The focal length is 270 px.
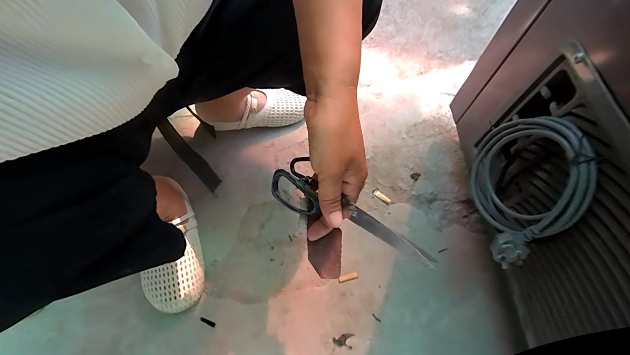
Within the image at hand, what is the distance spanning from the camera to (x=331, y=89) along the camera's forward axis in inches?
8.84

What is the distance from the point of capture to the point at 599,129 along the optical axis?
26.6cm

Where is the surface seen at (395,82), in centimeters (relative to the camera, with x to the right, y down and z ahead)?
(20.2, -23.9, 67.6)

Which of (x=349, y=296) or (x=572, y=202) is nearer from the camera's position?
(x=572, y=202)

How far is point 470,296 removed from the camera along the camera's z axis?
0.47 m

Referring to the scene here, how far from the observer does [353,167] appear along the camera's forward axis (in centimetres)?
24.6

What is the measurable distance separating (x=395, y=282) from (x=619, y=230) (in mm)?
300

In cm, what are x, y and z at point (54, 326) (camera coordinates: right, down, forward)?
(-44.8, 25.6, 46.2)

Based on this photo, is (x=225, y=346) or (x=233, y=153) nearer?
(x=225, y=346)

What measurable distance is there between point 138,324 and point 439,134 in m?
0.70

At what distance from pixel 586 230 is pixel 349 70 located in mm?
307

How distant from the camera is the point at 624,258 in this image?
9.98 inches

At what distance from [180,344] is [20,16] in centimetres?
48.9

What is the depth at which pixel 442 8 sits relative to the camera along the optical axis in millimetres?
792

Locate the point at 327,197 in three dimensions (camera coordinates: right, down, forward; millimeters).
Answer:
(12, 19, 250)

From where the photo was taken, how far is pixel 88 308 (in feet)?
1.55

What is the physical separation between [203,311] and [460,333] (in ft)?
1.44

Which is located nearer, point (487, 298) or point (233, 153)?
point (487, 298)

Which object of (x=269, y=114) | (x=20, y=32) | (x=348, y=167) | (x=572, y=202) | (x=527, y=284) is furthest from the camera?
(x=269, y=114)

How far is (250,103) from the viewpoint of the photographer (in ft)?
1.90

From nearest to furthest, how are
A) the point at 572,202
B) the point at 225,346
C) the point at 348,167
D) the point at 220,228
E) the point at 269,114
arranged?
1. the point at 348,167
2. the point at 572,202
3. the point at 225,346
4. the point at 220,228
5. the point at 269,114

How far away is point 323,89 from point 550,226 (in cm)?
28.2

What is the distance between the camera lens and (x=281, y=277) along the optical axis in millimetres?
498
